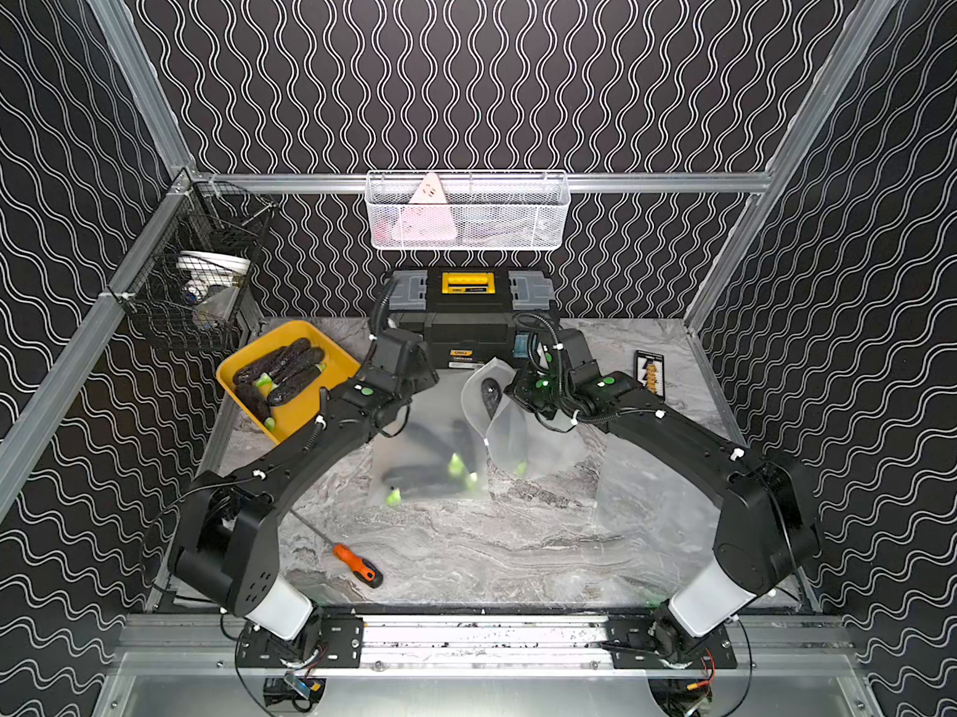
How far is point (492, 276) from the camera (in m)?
1.07
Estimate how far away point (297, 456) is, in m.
0.51
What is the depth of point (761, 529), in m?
0.45
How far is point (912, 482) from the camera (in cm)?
64.7
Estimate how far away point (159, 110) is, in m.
0.83
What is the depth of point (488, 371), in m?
0.90
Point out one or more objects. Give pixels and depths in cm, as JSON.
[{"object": "aluminium base rail", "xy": [151, 645], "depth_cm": 77.3}, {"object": "white tape roll in basket", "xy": [202, 268], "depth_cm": 80.5}, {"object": "orange handled screwdriver", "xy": [363, 569], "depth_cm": 81.0}, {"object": "pink triangular card", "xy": [428, 216], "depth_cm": 88.3}, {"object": "black wire corner basket", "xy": [191, 278], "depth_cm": 88.5}]
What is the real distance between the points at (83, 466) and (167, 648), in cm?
34.2
